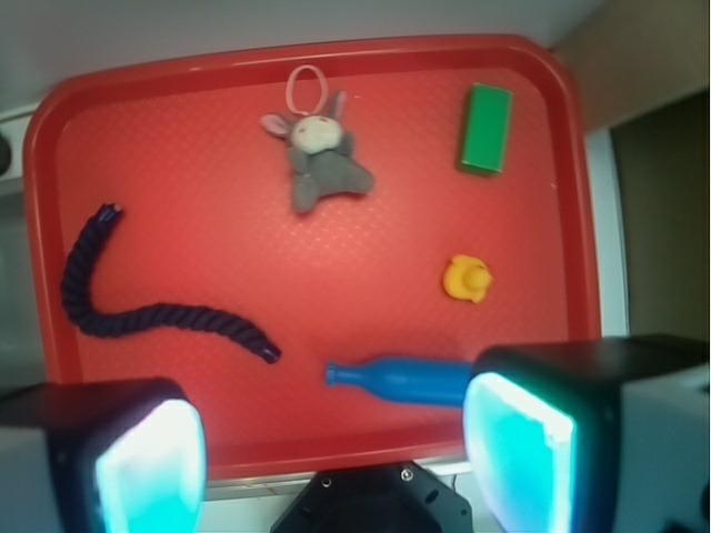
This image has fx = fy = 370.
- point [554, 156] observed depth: 27.3 cm
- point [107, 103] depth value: 25.3 cm
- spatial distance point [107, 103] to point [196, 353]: 19.3 cm
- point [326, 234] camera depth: 26.5 cm
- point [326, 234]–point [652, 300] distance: 25.9 cm
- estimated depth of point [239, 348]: 26.4 cm
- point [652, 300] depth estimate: 26.7 cm
